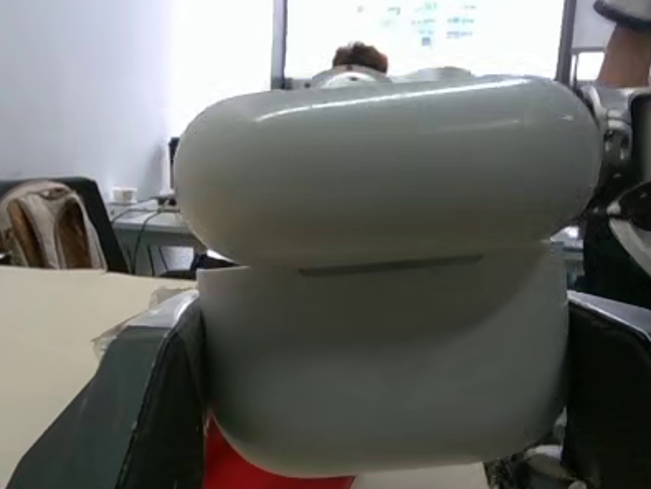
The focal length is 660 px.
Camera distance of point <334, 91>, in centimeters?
7.8 centimeters.
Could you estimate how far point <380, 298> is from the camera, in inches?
3.4 inches.
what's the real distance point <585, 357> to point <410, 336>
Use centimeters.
2.4 centimeters.
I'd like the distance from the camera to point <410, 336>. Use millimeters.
87 millimeters.
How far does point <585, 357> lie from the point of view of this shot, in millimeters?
88 millimeters.
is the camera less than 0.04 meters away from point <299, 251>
No.
